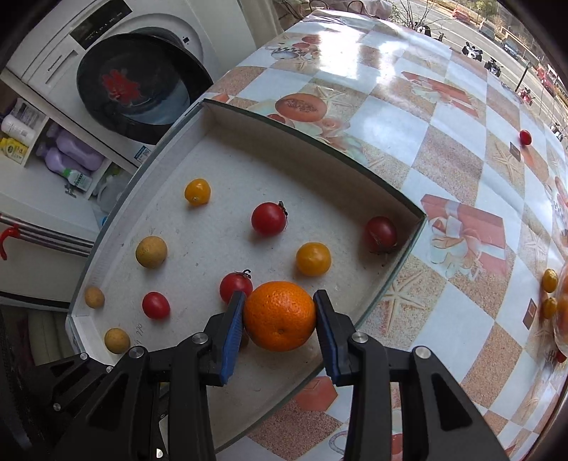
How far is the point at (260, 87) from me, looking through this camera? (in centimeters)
Relative to the camera, the point at (260, 87) sits at a depth of 20.4cm.
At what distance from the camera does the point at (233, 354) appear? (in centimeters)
The point at (233, 354) lies at roughly 7.9cm from the camera.
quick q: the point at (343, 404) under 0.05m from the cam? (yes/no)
no
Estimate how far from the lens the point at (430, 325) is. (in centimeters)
The point at (430, 325) lies at roughly 11.8cm from the camera.
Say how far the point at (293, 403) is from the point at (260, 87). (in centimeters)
The direct distance between the point at (293, 403) and the point at (260, 87) works out to 30.7cm.
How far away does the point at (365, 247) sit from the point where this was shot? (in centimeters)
The depth of the point at (365, 247) is 14.0cm.
